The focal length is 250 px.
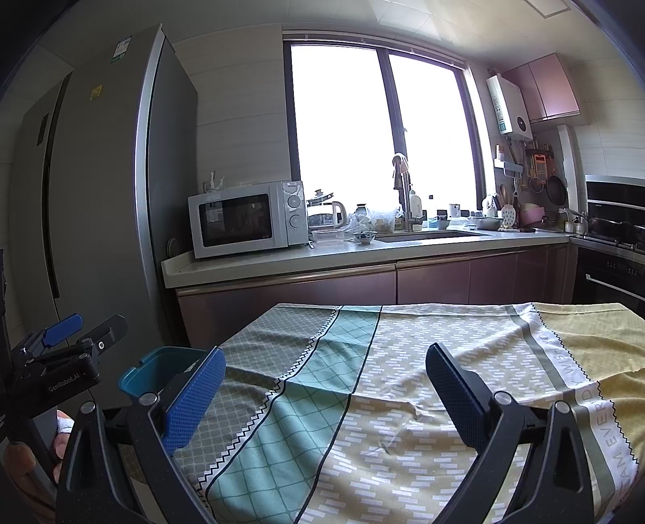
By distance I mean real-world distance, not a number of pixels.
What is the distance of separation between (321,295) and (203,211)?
0.554m

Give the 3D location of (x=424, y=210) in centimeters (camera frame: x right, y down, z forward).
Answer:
(59.4, -40.8, 134.4)

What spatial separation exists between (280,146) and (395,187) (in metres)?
0.640

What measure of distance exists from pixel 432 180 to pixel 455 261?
0.944 meters

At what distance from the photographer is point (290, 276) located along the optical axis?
0.741 metres

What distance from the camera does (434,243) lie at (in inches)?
31.80

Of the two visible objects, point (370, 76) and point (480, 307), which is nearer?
point (480, 307)

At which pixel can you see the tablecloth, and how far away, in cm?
[403,363], 31.9 cm

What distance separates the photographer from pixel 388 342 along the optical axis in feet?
1.243

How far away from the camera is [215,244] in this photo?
0.877 m

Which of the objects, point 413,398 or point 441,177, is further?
point 441,177

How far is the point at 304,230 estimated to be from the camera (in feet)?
3.058

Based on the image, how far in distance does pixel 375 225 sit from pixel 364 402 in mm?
1122

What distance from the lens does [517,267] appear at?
91.5 centimetres

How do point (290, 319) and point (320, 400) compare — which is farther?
point (290, 319)

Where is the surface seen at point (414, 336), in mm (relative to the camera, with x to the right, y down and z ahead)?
(149, 95, 384)

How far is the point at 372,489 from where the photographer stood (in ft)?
0.462

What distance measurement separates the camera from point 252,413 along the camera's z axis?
0.803 feet
